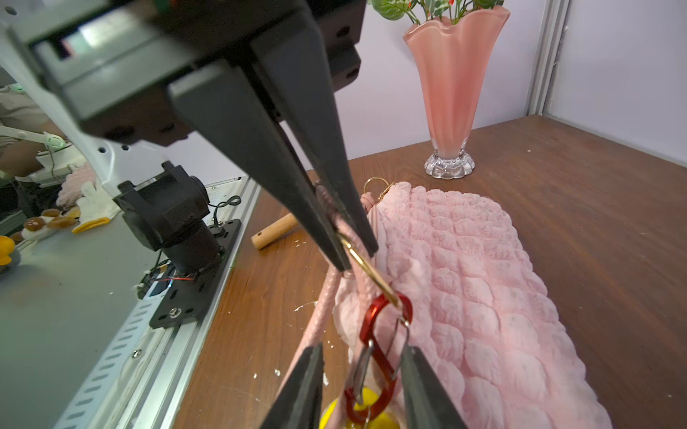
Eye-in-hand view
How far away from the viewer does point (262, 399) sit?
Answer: About 23.5 centimetres
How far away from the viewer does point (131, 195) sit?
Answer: About 28.9 centimetres
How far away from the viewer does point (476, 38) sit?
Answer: About 33.9 centimetres
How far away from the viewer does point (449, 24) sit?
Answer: About 34.9 centimetres
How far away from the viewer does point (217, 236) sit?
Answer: About 45.9 centimetres
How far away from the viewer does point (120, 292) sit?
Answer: About 41.4 centimetres
